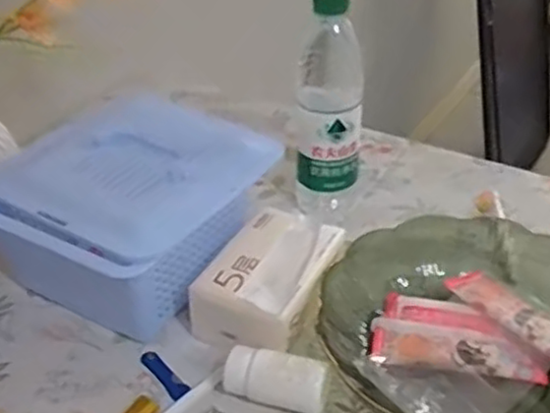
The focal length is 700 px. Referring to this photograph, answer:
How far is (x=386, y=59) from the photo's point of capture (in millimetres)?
1866

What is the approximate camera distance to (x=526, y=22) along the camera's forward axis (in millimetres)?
2057

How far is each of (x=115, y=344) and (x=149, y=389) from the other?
6.2 centimetres

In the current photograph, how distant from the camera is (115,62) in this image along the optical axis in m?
1.123

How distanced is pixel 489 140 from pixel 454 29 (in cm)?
37.3

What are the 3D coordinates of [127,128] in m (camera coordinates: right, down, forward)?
(-0.137, -0.071, 0.651)

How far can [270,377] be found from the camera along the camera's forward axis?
51.5 cm

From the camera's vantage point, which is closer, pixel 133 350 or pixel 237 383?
pixel 237 383

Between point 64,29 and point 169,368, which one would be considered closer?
point 169,368

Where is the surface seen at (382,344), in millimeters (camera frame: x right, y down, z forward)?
(89, 116, 572)

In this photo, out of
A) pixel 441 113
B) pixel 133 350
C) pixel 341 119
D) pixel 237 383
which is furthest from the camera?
pixel 441 113

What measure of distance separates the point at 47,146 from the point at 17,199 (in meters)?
0.076

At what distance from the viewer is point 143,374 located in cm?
57.0

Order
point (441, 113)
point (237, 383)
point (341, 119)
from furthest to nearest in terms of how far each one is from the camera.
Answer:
point (441, 113)
point (341, 119)
point (237, 383)

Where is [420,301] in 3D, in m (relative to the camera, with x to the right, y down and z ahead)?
(0.128, 0.085, 0.612)

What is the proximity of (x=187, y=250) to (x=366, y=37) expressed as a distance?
1.296 m

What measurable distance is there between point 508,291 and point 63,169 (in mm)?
401

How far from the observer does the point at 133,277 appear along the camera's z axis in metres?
0.524

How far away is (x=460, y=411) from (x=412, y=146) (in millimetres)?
390

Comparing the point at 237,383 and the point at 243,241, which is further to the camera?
the point at 243,241

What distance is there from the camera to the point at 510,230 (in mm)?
625

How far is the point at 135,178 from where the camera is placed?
594 millimetres

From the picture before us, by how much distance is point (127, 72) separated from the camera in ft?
3.776
